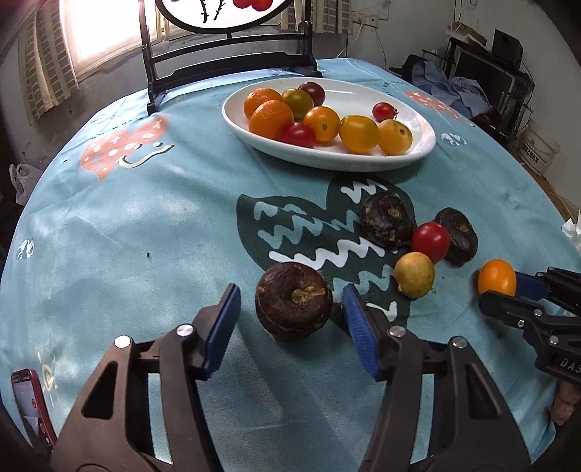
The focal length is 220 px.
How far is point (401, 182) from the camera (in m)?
0.191
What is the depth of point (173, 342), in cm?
6.5
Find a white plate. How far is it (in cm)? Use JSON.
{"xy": [348, 99], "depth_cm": 29.9}
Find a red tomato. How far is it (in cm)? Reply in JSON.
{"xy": [430, 240], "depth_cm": 12.5}
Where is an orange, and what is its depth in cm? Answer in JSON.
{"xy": [273, 115], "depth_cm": 18.1}
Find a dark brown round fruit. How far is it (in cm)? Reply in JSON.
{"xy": [293, 298], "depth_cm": 10.8}
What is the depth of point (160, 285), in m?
0.126
